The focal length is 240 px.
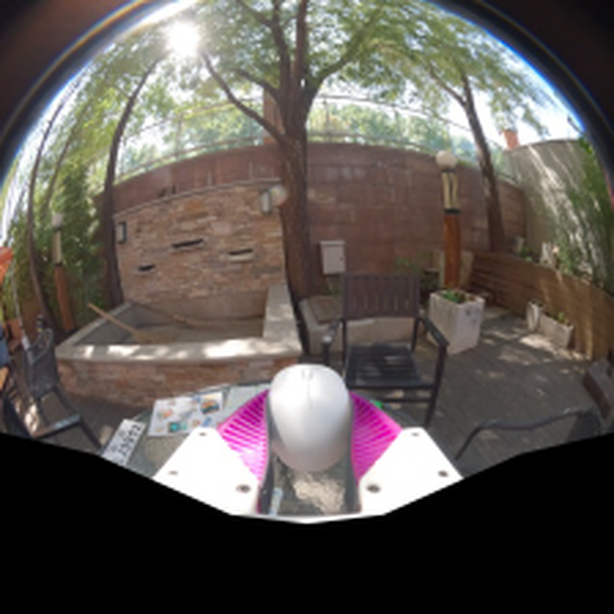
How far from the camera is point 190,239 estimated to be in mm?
2846

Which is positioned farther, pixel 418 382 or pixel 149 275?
pixel 149 275

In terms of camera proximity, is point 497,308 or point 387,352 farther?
point 497,308

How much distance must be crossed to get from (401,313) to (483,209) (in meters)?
3.892

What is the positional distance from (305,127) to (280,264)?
6.303 ft

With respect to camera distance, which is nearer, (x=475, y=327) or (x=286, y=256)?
(x=475, y=327)

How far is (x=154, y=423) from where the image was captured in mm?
467

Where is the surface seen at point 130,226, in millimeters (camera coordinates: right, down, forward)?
(-2589, -1170, 2627)

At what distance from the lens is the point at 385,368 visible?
120.2cm

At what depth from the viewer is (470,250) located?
354.4cm

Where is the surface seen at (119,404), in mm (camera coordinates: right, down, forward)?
(-1626, 849, 1432)

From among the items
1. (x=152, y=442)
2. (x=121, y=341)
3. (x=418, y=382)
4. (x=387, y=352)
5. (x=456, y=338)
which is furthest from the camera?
(x=121, y=341)

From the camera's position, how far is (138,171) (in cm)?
258.2

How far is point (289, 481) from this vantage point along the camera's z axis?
0.350 m

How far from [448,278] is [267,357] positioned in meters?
2.177

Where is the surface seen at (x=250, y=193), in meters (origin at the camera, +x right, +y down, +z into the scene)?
(-0.722, -1.444, 2.772)

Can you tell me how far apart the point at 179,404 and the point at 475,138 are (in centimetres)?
529.7

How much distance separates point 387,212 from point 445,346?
9.425 feet

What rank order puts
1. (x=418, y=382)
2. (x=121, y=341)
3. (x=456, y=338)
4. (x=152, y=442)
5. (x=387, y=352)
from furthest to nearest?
(x=121, y=341) → (x=456, y=338) → (x=387, y=352) → (x=418, y=382) → (x=152, y=442)

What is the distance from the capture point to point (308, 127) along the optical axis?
9.076ft

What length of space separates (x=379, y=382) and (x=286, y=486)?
846mm

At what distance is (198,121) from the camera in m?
2.491

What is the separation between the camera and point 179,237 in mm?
2814
